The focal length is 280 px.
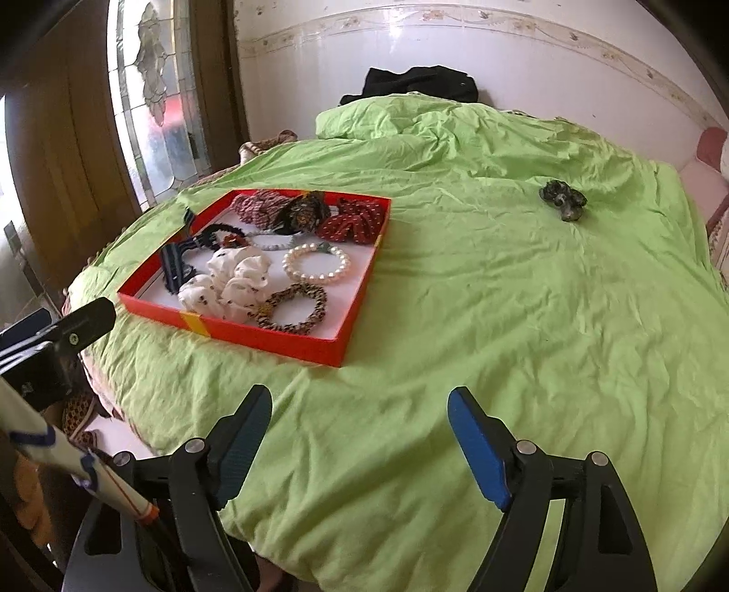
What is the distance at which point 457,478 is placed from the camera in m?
0.14

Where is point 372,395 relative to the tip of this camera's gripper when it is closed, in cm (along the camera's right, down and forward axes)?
(0.7, 1.7, 5.0)

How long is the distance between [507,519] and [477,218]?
412 mm

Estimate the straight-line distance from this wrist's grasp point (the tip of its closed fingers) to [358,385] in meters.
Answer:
0.06

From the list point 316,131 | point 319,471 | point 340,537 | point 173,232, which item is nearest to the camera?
point 340,537

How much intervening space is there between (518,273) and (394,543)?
0.29m

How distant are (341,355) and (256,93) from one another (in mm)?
1338

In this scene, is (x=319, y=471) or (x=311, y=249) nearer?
(x=319, y=471)

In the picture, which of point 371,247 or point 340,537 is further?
point 371,247

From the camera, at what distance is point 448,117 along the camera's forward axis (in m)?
0.52

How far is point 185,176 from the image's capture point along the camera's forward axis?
854 millimetres

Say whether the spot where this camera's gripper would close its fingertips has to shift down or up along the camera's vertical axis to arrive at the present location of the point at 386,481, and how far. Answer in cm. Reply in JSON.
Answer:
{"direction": "down", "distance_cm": 6.0}

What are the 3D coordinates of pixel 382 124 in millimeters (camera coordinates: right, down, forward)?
(59, -481, 589)

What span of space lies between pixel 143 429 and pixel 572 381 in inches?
14.07

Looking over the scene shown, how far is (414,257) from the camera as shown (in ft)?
1.00

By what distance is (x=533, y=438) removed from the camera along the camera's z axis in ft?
0.48

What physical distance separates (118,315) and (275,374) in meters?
0.23

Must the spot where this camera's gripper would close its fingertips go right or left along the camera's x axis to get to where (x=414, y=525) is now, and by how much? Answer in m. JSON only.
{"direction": "right", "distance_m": 0.029}

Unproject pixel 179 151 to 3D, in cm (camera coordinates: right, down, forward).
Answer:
(-69.8, -62.9, 78.1)

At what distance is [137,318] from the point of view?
0.23 metres

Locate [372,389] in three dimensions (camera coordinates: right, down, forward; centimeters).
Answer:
(0.8, 5.1, 18.3)

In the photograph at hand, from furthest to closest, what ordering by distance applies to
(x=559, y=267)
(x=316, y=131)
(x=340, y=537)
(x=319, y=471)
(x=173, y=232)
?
1. (x=316, y=131)
2. (x=173, y=232)
3. (x=559, y=267)
4. (x=319, y=471)
5. (x=340, y=537)

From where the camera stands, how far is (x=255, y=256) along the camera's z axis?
0.772 feet

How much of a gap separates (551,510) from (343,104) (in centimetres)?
98.7

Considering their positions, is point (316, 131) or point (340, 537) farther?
point (316, 131)

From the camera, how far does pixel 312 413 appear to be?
6.64 inches

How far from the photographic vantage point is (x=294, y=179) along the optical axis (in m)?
0.52
